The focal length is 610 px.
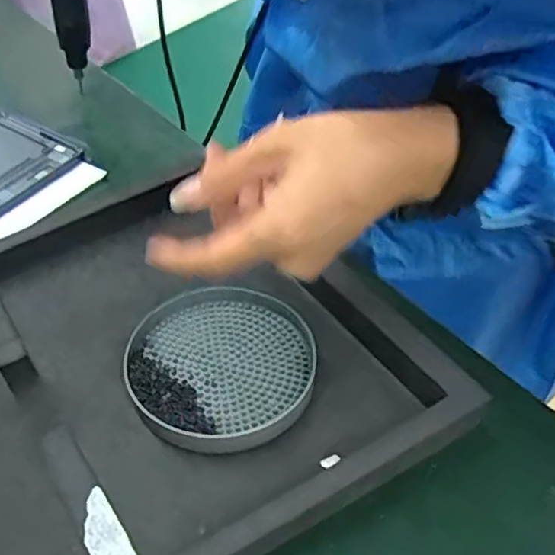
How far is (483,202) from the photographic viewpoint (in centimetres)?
34.9

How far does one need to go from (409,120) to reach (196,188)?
105mm

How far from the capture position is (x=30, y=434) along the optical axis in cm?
34.1

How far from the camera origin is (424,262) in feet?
1.67

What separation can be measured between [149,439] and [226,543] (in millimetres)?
92

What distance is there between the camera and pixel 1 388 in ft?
1.19

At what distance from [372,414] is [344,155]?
0.15 metres

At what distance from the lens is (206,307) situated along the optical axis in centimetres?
40.5

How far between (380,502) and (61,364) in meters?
0.21

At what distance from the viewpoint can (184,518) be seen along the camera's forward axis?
0.998 ft

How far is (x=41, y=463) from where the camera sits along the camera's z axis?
32.7 cm

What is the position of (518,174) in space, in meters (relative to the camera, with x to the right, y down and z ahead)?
(0.113, -0.045, 0.326)

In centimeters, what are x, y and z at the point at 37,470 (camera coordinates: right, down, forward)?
(-14.0, 11.2, 32.4)

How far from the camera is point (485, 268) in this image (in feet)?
1.63

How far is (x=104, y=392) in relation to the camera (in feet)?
1.19

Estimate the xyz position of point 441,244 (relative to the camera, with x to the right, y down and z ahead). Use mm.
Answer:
(120, -19, 494)
